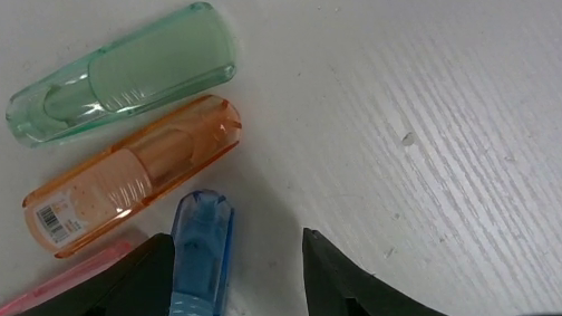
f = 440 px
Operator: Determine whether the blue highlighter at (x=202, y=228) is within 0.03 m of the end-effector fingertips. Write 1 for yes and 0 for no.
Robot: 1
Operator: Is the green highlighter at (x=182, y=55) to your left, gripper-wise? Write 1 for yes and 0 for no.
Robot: 1
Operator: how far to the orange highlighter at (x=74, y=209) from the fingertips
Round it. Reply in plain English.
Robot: The separation between the fingertips and the orange highlighter at (x=74, y=209) measures 0.06 m.
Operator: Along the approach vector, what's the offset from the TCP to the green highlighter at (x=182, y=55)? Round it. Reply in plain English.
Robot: Looking down the gripper's axis, the fingertips are behind the green highlighter at (x=182, y=55) by 0.04 m.
